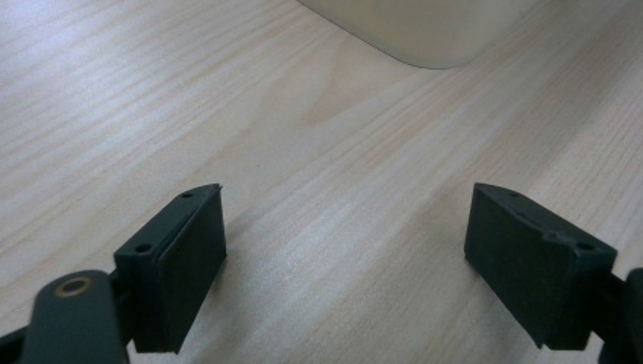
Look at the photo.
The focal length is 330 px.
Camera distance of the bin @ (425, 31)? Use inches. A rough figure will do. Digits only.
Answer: 5
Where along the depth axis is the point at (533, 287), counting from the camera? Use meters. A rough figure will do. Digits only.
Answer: 0.07
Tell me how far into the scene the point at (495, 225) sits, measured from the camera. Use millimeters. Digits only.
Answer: 79
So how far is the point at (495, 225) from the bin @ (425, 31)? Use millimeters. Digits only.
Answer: 87
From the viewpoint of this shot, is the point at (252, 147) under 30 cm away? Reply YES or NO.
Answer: YES
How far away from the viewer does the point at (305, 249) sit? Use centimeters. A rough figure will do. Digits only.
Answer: 11
